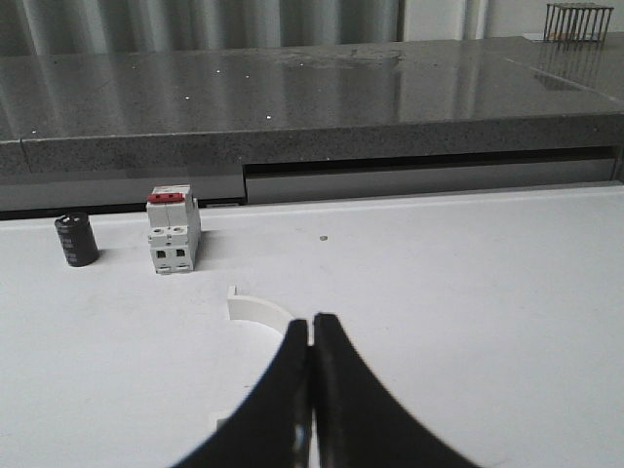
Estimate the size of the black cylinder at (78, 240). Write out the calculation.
Real size ≈ 5.1 cm
Opposite edges: (69, 213), (86, 264)
Size in pixels = √((86 − 69)² + (264 − 213)²) = 54 px
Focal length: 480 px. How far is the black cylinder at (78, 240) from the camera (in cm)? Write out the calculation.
Distance = focal length × real size / size in pixels = 480 × 5.1 / 54 = 45.3 cm
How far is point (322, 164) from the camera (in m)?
0.583
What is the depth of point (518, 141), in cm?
55.3
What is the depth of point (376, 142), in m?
0.543
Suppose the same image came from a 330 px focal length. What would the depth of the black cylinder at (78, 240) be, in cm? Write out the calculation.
Distance = focal length × real size / size in pixels = 330 × 5.1 / 54 = 31.2 cm
